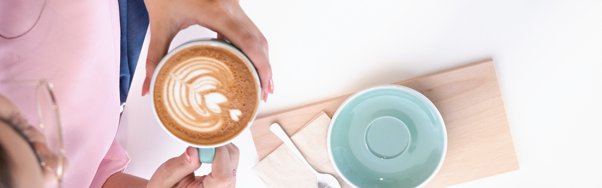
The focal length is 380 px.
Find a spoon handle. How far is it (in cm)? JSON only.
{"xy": [289, 143], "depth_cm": 50.9}
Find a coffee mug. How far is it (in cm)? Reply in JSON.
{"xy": [213, 42], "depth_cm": 35.0}
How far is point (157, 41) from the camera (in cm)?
38.0
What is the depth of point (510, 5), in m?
0.486
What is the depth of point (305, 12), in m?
0.495
